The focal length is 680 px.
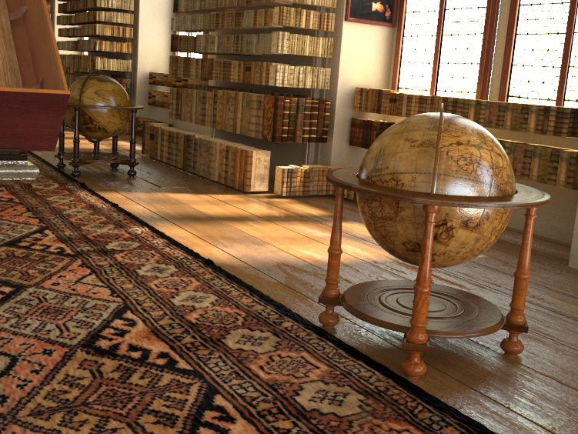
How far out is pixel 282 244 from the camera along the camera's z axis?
20.9 ft

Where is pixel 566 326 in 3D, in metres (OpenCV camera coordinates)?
(1.89, 0.74, 4.67)

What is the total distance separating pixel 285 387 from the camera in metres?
3.38

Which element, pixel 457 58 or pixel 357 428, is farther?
pixel 457 58

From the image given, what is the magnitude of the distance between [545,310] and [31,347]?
138 inches

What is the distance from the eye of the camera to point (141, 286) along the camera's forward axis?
475cm

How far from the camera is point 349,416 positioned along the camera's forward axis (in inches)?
123

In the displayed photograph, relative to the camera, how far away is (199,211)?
753cm

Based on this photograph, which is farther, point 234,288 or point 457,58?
point 457,58

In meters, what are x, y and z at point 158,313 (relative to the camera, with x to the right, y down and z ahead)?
(-0.81, 0.60, 4.25)

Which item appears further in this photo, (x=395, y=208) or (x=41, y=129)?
(x=395, y=208)

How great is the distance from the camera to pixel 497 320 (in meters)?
3.95

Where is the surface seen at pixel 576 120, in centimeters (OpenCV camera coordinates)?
(286, -96, 679)

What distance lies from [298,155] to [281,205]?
1.87 m

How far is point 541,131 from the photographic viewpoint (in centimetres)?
683

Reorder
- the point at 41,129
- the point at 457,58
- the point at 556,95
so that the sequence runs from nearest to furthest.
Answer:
the point at 41,129, the point at 556,95, the point at 457,58

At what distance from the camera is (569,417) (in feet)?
11.0

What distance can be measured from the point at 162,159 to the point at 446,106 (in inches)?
201

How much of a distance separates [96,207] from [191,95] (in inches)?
167

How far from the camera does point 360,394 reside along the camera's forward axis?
3.36 m

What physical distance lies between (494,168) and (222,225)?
3.79 m

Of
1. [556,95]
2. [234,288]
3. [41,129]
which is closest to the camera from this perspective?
[41,129]

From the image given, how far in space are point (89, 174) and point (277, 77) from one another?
3.03m
